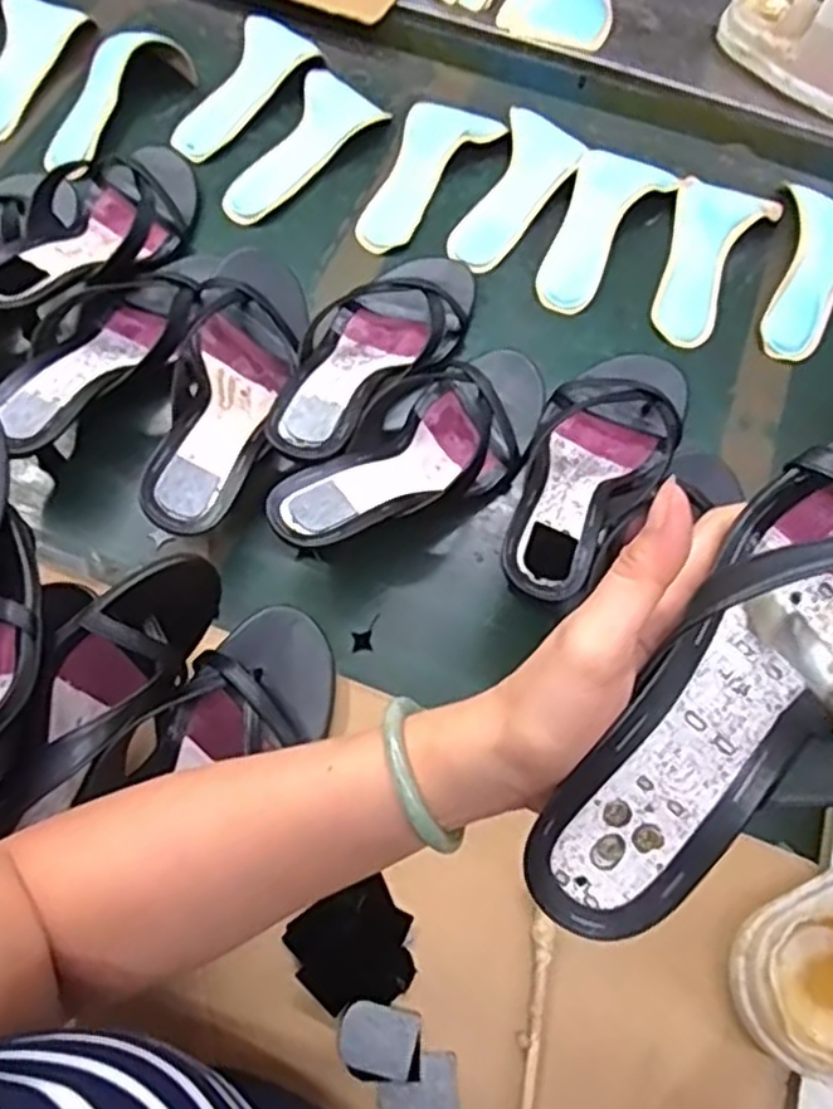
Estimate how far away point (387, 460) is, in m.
0.534
